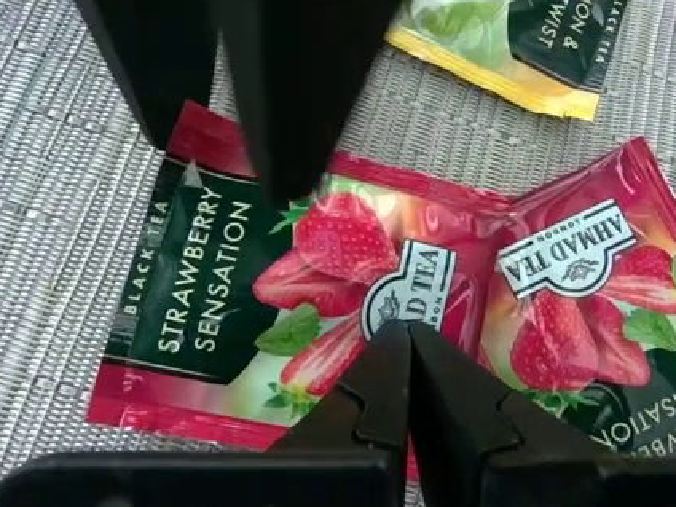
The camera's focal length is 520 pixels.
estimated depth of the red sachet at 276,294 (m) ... 0.105
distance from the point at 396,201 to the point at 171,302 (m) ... 0.052
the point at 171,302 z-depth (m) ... 0.103
